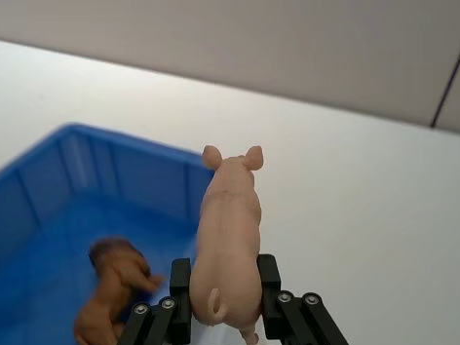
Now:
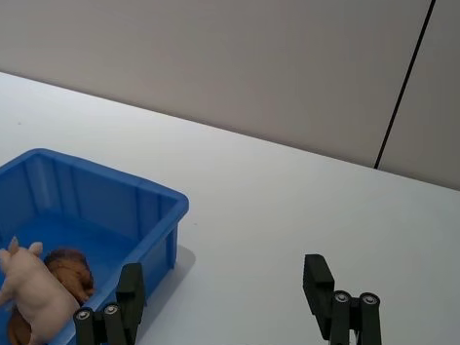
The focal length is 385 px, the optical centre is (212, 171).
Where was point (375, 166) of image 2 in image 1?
[432, 124]
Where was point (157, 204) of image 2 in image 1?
[208, 180]
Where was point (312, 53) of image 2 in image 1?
[363, 0]
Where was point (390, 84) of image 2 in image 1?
[455, 30]
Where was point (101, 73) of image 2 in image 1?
[124, 39]
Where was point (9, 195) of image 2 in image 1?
[45, 176]
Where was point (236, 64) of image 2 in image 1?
[274, 19]
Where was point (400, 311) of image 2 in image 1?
out of view
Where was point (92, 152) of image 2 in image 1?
[123, 125]
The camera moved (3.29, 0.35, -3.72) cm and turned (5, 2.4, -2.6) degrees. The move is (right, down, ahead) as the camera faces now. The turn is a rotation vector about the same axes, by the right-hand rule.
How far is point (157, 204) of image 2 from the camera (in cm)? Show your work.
In image 1: (208, 180)
Lens distortion: small
Corrected for the turn = (208, 180) rotated by (-5, -2.4, 2.6) degrees = (191, 213)
Parallax in x = 191 - 157 = 34 px
Pixels from centre = 191 - 212 = -21 px
Depth = (focal length · move right - pixels from centre · move ahead) / parallax = (385 · 3.29 - (-21) · (-3.72)) / 34 = (1266.65 - 78.12) / 34 = 1188.53 / 34 = 35.0 cm
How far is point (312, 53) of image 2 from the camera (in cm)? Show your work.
In image 1: (363, 0)
Lens distortion: small
Corrected for the turn = (363, 0) rotated by (-5, -2.4, 2.6) degrees = (347, 47)
Parallax in x = 347 - 312 = 35 px
Pixels from centre = 347 - 212 = 135 px
Depth = (focal length · move right - pixels from centre · move ahead) / parallax = (385 · 3.29 - 135 · (-3.72)) / 35 = (1266.65 - (-502.2)) / 35 = 1768.85 / 35 = 50.5 cm
